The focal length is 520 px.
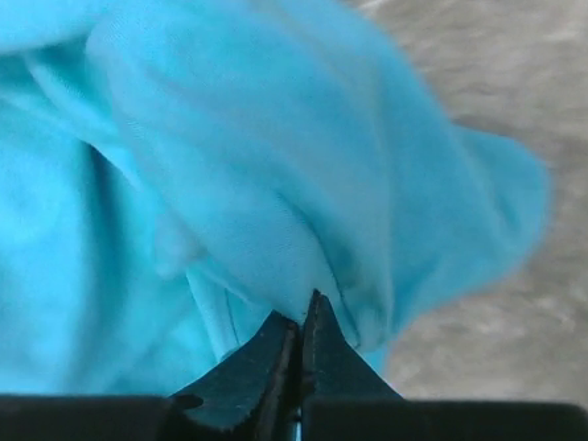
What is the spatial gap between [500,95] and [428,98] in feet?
0.170

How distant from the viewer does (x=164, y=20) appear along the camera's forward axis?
12.8 centimetres

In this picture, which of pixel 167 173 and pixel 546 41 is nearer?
pixel 167 173

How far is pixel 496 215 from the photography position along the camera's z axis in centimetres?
19.2

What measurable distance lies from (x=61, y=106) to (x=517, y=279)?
0.199 m

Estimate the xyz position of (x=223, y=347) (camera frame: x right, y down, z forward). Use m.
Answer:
(-0.024, 0.043, 0.176)

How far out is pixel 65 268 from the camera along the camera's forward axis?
165 mm

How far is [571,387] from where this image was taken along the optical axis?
0.261 m

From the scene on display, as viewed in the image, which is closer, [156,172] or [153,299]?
[156,172]

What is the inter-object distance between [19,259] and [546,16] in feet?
0.708

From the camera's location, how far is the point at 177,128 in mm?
130

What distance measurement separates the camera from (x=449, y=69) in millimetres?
204

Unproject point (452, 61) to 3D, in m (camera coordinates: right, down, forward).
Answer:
(0.062, -0.063, 0.203)

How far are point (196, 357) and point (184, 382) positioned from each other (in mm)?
11

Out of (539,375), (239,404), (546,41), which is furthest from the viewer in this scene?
(539,375)

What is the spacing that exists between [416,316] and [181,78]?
13.0 cm

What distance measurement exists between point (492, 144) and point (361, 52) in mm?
68

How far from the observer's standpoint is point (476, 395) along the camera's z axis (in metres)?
0.245

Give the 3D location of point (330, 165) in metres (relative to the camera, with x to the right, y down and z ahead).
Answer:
(0.011, -0.016, 0.149)

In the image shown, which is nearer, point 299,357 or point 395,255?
point 299,357

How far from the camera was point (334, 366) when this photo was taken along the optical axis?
9.1 centimetres

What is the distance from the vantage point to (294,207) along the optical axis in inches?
5.64

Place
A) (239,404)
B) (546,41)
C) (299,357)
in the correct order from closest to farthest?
(239,404) < (299,357) < (546,41)
